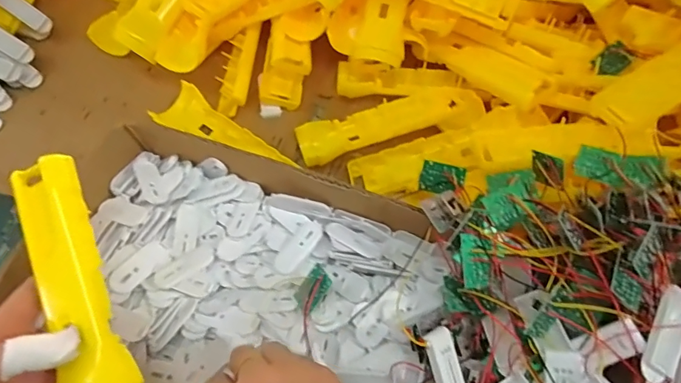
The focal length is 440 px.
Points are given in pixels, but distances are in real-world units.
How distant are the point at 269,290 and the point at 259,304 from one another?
1.3 centimetres

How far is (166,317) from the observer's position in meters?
0.343

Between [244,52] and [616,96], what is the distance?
0.348 metres

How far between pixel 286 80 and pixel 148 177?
17.9 cm

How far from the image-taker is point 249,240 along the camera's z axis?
14.33 inches

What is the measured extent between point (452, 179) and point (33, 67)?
0.452m

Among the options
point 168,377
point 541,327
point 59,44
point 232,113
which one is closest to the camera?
point 541,327

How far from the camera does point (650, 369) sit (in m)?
0.262

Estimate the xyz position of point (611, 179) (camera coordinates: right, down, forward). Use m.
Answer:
(0.210, -0.010, 0.345)

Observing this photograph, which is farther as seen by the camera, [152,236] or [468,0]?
[468,0]

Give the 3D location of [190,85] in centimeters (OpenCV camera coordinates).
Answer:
(-15.4, -10.8, 45.4)

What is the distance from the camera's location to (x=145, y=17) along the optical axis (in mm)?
435

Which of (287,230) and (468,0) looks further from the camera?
(468,0)

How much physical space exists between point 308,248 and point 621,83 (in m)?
0.297

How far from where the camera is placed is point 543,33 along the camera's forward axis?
43.9cm

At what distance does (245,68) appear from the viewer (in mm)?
455

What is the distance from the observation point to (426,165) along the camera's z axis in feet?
1.198

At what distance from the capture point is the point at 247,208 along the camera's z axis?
0.373m

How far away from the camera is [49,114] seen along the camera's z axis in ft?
1.525

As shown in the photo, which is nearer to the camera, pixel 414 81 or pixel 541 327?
pixel 541 327

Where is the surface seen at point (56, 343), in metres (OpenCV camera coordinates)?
(-0.160, 0.086, 0.251)

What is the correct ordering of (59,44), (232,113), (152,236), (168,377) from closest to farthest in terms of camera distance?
(168,377) < (152,236) < (232,113) < (59,44)

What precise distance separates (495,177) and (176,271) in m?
0.263
